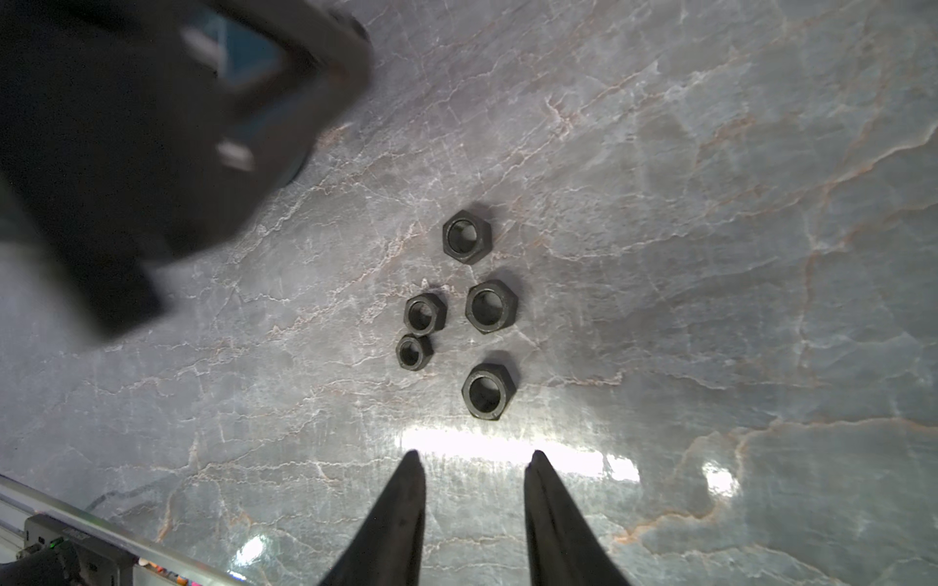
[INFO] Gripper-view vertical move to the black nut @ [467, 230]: up
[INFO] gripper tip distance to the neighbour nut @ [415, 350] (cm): 10.0
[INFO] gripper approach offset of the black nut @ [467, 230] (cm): 10.8
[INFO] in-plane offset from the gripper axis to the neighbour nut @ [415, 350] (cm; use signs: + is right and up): -3.2, -2.7
